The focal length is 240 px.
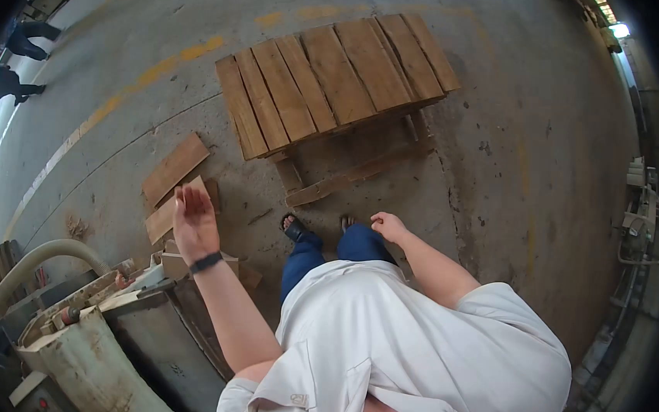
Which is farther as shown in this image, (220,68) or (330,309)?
(220,68)

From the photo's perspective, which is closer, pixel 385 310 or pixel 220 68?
pixel 385 310

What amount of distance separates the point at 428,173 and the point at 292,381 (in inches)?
59.92

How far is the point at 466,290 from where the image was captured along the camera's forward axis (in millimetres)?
383

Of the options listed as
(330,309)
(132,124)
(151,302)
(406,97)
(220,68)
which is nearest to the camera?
(330,309)

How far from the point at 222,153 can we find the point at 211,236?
105.7 centimetres

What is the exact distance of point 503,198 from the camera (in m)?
1.706

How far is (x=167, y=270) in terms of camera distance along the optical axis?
1.081m

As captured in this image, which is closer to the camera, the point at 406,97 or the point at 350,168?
the point at 406,97

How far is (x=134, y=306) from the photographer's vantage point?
0.529 metres

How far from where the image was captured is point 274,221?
138.2 cm

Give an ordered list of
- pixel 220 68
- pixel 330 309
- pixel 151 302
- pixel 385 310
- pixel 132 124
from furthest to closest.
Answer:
pixel 132 124, pixel 220 68, pixel 151 302, pixel 330 309, pixel 385 310

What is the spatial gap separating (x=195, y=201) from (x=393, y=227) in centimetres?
49.5

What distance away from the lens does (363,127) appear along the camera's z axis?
1.321 metres

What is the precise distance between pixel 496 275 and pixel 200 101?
9.261 feet

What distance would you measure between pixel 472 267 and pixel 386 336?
1.902m

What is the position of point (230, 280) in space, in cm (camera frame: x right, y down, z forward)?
(-17.2, 12.9, 37.6)

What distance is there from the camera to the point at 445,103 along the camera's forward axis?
1567 mm

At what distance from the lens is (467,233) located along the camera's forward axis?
1669 millimetres

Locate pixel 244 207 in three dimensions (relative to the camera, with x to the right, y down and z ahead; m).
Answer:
(-0.496, 0.008, 1.334)

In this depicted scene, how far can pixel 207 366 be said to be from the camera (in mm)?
575

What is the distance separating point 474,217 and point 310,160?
1.357m

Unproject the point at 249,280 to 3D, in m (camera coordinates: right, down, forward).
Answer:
(-0.483, 0.446, 1.333)
